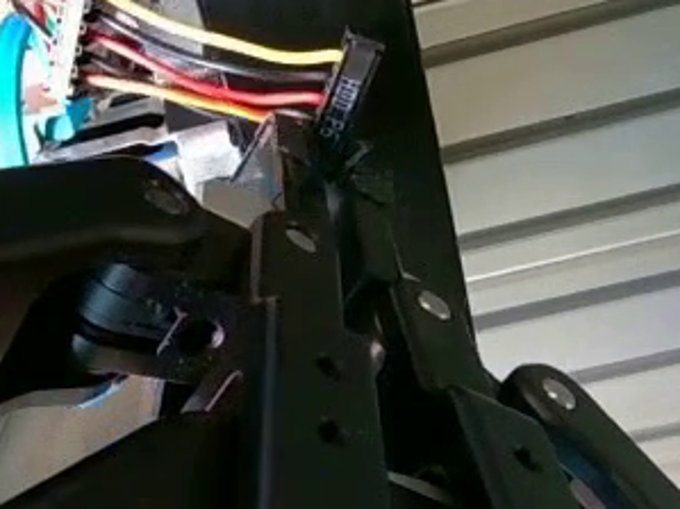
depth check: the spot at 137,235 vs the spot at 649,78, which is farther spot at 649,78
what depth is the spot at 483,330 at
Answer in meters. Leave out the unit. 0.399
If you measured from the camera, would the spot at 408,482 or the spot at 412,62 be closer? spot at 408,482
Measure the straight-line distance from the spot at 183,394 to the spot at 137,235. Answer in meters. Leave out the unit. 0.021
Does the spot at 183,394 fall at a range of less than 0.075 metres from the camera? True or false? false
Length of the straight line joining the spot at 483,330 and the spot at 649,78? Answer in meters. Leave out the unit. 0.123
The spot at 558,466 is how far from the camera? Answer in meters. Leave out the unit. 0.098
